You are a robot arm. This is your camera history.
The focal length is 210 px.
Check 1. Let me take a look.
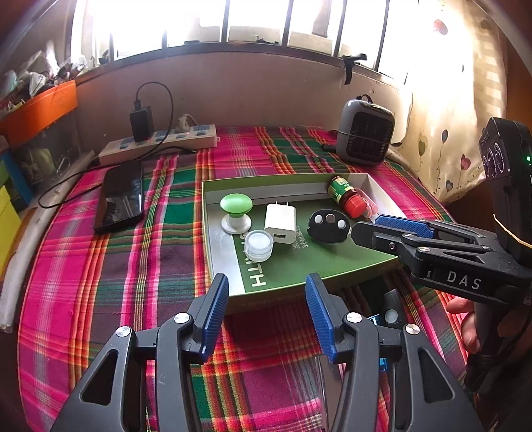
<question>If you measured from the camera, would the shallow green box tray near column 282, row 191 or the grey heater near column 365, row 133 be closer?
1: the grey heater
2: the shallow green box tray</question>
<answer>2</answer>
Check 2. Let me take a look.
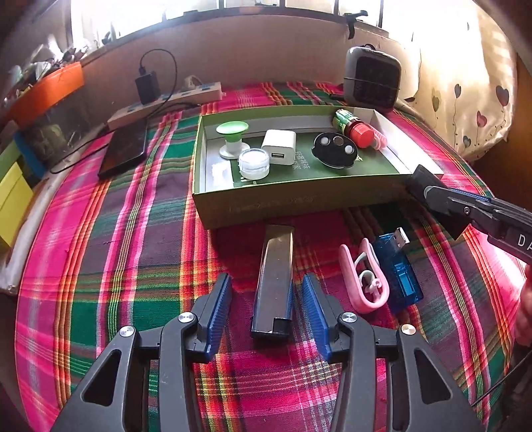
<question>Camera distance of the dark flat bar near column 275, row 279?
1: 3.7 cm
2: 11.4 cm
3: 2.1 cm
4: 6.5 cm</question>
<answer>2</answer>
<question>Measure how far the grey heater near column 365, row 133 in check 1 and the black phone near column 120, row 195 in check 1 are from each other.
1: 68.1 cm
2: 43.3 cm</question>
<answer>2</answer>
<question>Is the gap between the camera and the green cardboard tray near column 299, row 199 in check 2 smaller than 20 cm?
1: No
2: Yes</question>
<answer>2</answer>
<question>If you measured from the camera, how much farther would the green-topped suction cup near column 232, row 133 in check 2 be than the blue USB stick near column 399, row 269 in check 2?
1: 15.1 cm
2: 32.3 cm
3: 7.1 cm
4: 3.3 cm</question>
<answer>3</answer>
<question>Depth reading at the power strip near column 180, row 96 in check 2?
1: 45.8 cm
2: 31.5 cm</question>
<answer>2</answer>
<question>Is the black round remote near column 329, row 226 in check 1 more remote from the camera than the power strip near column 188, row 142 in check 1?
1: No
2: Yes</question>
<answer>1</answer>
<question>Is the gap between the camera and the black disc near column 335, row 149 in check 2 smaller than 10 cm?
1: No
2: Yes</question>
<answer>1</answer>
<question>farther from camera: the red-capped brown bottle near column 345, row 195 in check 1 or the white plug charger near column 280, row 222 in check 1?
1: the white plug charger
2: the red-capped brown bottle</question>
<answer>2</answer>
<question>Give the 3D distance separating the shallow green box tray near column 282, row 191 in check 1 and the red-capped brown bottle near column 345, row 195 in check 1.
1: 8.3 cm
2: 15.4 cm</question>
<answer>1</answer>
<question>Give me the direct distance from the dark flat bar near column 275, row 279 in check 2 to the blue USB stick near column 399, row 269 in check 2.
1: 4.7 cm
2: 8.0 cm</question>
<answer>2</answer>
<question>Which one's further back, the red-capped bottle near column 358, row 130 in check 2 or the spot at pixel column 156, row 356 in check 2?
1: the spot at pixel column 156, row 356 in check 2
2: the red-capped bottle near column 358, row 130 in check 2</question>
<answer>2</answer>
